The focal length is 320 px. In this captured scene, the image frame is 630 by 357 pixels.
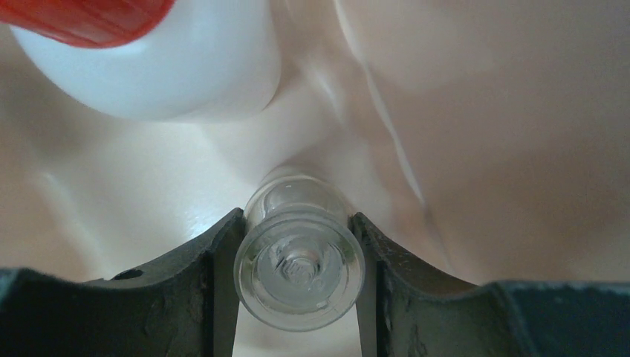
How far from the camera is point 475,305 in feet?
0.117

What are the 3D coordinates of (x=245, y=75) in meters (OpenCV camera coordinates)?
(-0.021, -0.032, 0.096)

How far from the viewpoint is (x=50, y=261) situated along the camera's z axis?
0.532 feet

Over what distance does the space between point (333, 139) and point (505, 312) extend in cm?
14.7

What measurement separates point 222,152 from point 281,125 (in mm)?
36

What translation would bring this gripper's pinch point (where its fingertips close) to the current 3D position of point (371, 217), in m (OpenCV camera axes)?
(0.039, 0.004, 0.034)

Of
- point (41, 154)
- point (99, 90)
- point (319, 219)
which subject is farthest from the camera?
point (41, 154)

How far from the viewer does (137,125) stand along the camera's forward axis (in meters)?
0.169

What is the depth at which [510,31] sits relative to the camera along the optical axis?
0.176 metres

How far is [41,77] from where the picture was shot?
0.162 metres

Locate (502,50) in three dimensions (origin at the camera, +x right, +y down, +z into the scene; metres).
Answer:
(0.105, -0.072, 0.178)

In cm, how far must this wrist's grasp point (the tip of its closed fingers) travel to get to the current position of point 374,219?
5.4

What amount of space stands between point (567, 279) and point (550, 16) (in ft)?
0.520

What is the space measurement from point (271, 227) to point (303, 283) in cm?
2.0

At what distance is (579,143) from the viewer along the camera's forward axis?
0.188 m

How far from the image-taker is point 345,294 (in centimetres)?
9.8

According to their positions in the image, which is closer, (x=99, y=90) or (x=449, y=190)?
(x=99, y=90)

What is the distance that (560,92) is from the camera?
18.3cm

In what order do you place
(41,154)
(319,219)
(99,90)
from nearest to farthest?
1. (99,90)
2. (319,219)
3. (41,154)

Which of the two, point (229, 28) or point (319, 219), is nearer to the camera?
point (229, 28)

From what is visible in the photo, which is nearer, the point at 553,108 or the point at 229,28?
the point at 229,28

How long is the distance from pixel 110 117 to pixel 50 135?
0.107 ft

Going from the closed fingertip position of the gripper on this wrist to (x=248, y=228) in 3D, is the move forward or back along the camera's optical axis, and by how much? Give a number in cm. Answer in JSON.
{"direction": "back", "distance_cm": 2.7}

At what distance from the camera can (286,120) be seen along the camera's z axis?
0.566 ft

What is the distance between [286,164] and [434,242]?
3.95 inches

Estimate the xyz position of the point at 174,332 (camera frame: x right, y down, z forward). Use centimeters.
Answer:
(-2.5, 2.7, 5.7)

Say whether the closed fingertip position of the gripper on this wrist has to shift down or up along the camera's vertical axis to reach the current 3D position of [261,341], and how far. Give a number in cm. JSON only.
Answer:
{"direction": "down", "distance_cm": 7.9}
